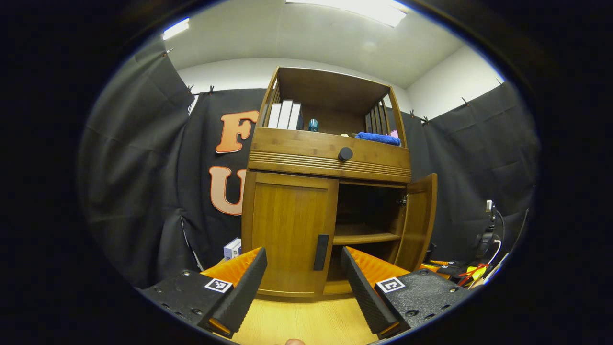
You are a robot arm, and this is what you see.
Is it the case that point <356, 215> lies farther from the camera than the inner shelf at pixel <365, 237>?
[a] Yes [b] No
a
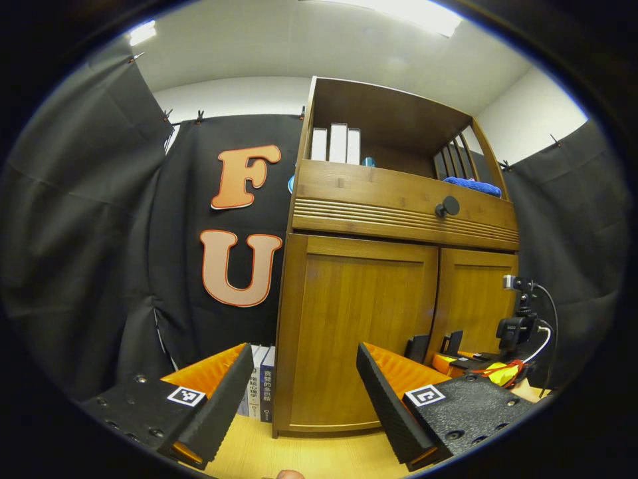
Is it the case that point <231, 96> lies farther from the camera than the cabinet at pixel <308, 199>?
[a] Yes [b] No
a
